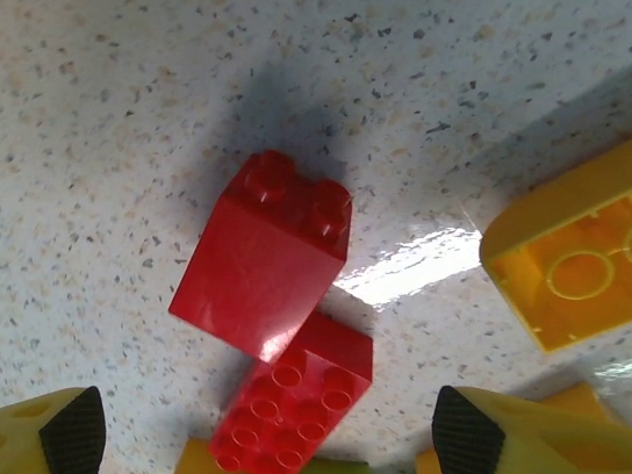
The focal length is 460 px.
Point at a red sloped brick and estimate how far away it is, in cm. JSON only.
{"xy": [263, 255], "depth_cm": 10.4}
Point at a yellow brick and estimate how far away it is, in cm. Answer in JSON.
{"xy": [562, 260], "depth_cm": 10.0}
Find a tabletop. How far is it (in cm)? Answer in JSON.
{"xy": [63, 133], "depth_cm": 13.5}
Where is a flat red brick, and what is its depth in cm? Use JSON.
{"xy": [295, 406], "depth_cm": 14.1}
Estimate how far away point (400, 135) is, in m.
0.12
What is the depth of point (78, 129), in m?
0.13
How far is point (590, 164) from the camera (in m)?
0.10
